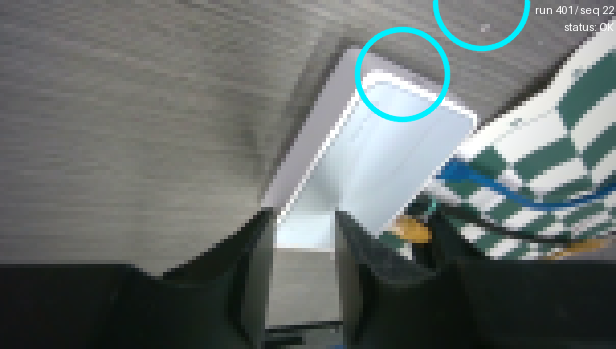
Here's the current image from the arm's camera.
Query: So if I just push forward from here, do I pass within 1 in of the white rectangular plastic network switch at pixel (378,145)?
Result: No.
